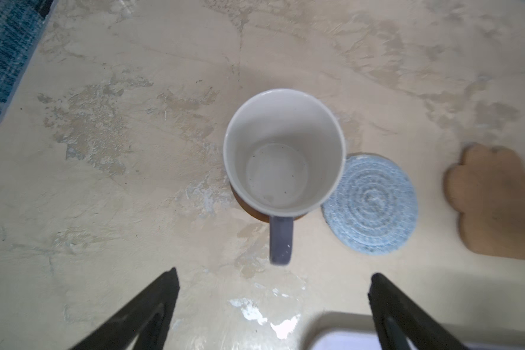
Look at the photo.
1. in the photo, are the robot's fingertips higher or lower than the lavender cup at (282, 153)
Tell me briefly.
In the photo, the robot's fingertips appear lower than the lavender cup at (282, 153).
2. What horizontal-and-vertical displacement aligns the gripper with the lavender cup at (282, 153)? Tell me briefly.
Adjust 1.4cm to the right and 0.1cm up.
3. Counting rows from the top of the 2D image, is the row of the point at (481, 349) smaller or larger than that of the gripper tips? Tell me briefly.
The row number is larger for the point at (481, 349).
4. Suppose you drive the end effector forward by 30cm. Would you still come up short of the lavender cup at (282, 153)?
No
